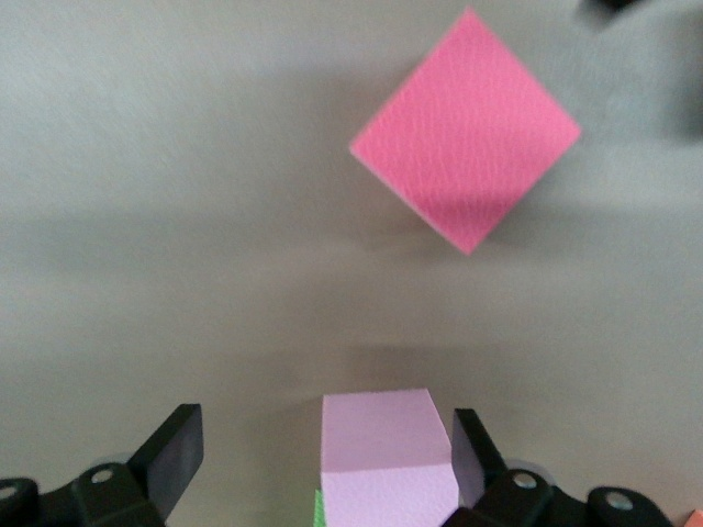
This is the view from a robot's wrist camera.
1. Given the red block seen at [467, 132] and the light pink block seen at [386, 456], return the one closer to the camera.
The red block.
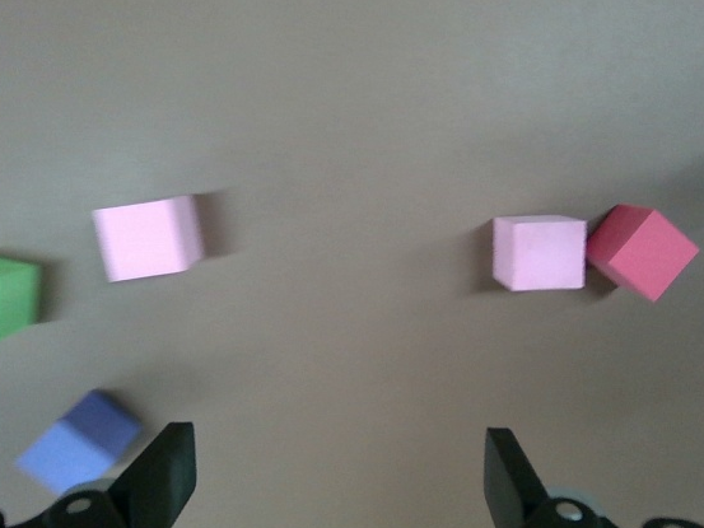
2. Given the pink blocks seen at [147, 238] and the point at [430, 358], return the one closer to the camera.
The pink blocks seen at [147, 238].
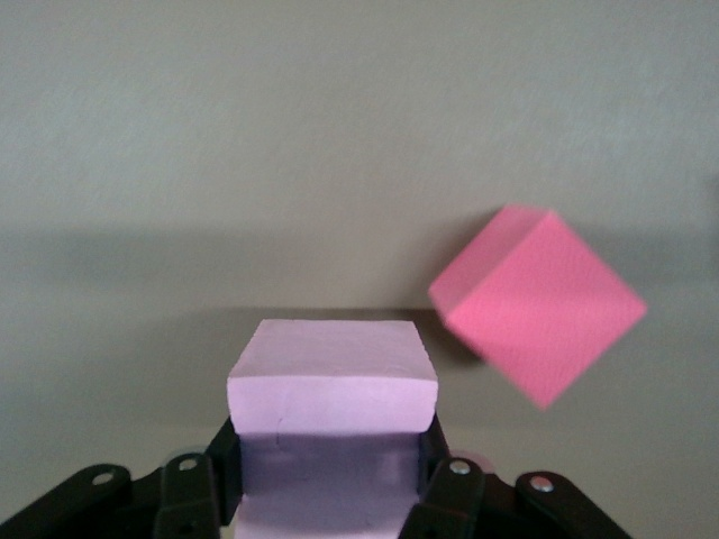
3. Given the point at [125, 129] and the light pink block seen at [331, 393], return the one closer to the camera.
The light pink block seen at [331, 393].
